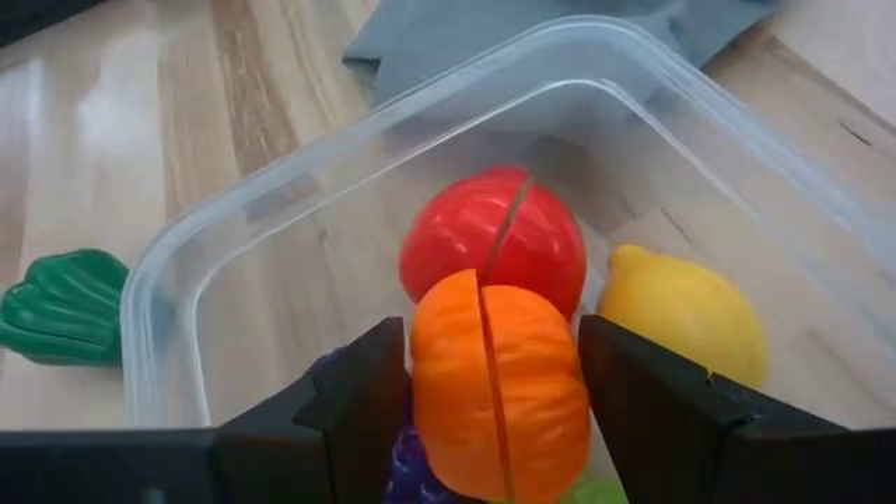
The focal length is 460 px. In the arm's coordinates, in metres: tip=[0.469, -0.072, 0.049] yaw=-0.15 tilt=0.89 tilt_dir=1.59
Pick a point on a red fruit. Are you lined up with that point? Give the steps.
Red fruit: pixel (493, 238)
Going straight down, the gripper lands at: (493, 331)
Error right in the image ≈ 0.001 m
Error up in the image ≈ 0.028 m
Image right, in the arm's axes = (cos(yaw), sin(yaw)) = (cos(-0.15), sin(-0.15)) = (0.989, -0.149)
Image up, in the arm's axes = (-sin(yaw), cos(yaw)) = (0.149, 0.989)
Move = error right × image right + error up × image up = 0.001 × (0.989, -0.149) + 0.028 × (0.149, 0.989) = (0.005, 0.028) m
New position = tip + move = (0.469, -0.072) + (0.005, 0.028) = (0.474, -0.044) m
Distance to move = √(0.005² + 0.028²) = 0.028 m
Lined up (within 0.02 m)? 0.028 ≥ 0.02, so no
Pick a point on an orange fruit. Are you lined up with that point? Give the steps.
Orange fruit: pixel (500, 392)
Going straight down, the gripper lands at: (493, 331)
Error right in the image ≈ 0.003 m
Error up in the image ≈ -0.018 m
Image right, in the arm's axes = (cos(yaw), sin(yaw)) = (cos(-0.15), sin(-0.15)) = (0.989, -0.149)
Image up, in the arm's axes = (-sin(yaw), cos(yaw)) = (0.149, 0.989)
Move = error right × image right + error up × image up = 0.003 × (0.989, -0.149) + (-0.018) × (0.149, 0.989) = (0.000, -0.018) m
New position = tip + move = (0.469, -0.072) + (0.000, -0.018) = (0.469, -0.090) m
Distance to move = √(0.000² + (-0.018)²) = 0.018 m
Lined up (within 0.02 m)? 0.018 < 0.02, so yes
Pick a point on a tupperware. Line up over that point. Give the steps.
Tupperware: pixel (184, 266)
Going straight down, the gripper lands at: (493, 331)
Error right in the image ≈ -0.090 m
Error up in the image ≈ 0.024 m
Image right, in the arm's axes = (cos(yaw), sin(yaw)) = (cos(-0.15), sin(-0.15)) = (0.989, -0.149)
Image up, in the arm's axes = (-sin(yaw), cos(yaw)) = (0.149, 0.989)
Move = error right × image right + error up × image up = -0.090 × (0.989, -0.149) + 0.024 × (0.149, 0.989) = (-0.085, 0.037) m
New position = tip + move = (0.469, -0.072) + (-0.085, 0.037) = (0.384, -0.035) m
Distance to move = √((-0.085)² + 0.037²) = 0.093 m
Lined up before moving (within 0.02 m)? 0.093 ≥ 0.02, so no
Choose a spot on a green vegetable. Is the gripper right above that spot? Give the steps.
Green vegetable: pixel (63, 307)
Going straight down, the gripper lands at: (493, 331)
Error right in the image ≈ -0.169 m
Error up in the image ≈ 0.029 m
Image right, in the arm's axes = (cos(yaw), sin(yaw)) = (cos(-0.15), sin(-0.15)) = (0.989, -0.149)
Image up, in the arm's axes = (-sin(yaw), cos(yaw)) = (0.149, 0.989)
Move = error right × image right + error up × image up = -0.169 × (0.989, -0.149) + 0.029 × (0.149, 0.989) = (-0.163, 0.054) m
New position = tip + move = (0.469, -0.072) + (-0.163, 0.054) = (0.306, -0.018) m
Distance to move = √((-0.163)² + 0.054²) = 0.172 m
Lined up (within 0.02 m)? 0.172 ≥ 0.02, so no
